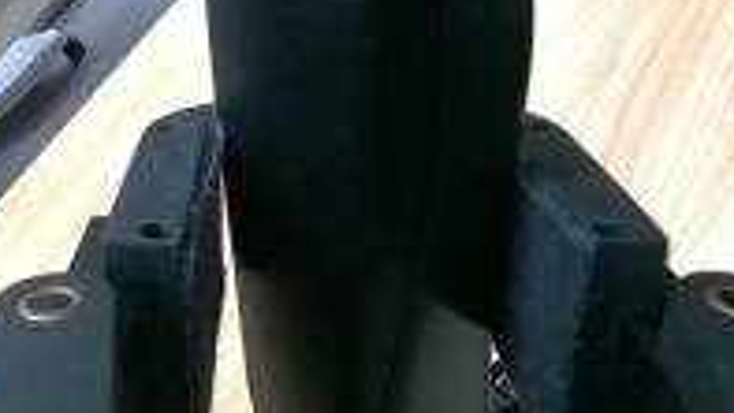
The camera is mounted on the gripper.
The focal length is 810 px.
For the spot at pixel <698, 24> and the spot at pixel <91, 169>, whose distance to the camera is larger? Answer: The spot at pixel <91, 169> is more distant.
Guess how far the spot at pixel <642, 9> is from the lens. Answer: Close to 0.348 meters.
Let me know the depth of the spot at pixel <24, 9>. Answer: Depth: 1.429 meters.
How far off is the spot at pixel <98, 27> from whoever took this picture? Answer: Approximately 1.956 meters.
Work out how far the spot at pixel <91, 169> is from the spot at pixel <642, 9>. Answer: Just about 0.327 meters.
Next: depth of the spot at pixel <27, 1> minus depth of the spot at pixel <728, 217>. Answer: Roughly 1.143 meters farther from the camera.
